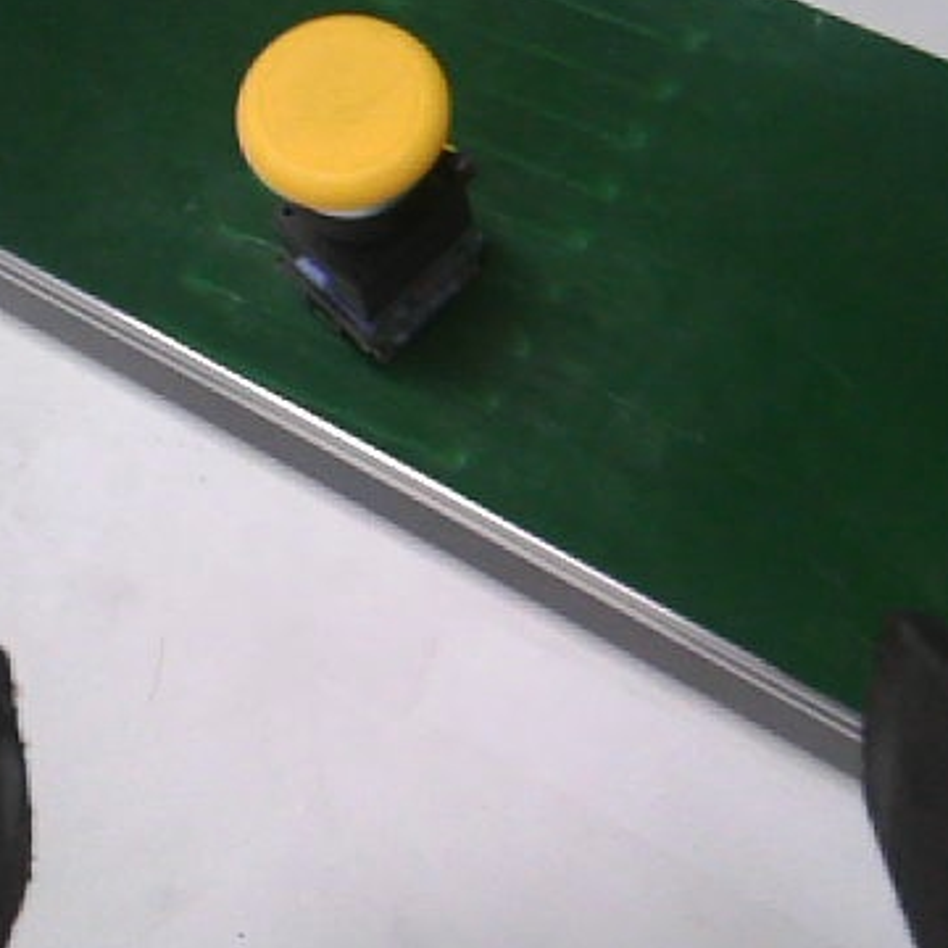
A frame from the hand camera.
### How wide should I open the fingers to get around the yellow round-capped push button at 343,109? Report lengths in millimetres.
around 36 mm

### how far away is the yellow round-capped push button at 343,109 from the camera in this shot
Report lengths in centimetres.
around 22.0 cm

